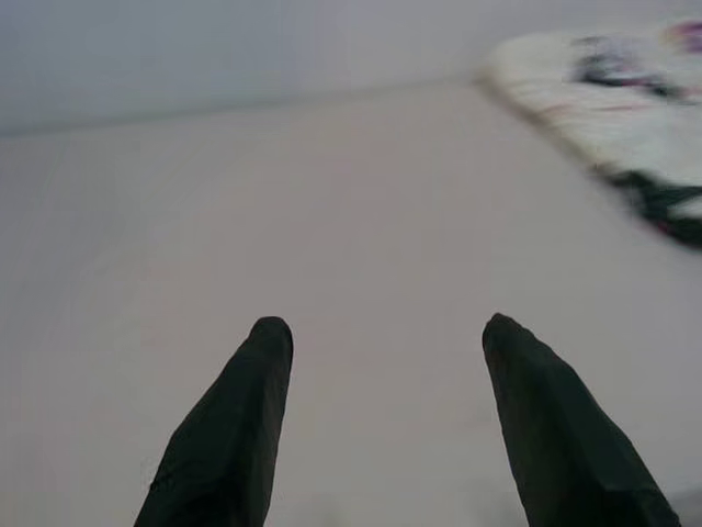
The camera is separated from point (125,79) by 82.0 cm.
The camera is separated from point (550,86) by 77.3 cm.
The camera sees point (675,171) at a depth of 57.9 cm.
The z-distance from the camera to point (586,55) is 82.6 cm.
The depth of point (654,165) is 59.1 cm.
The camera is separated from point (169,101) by 83.7 cm.
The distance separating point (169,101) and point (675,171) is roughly 82.6 cm.
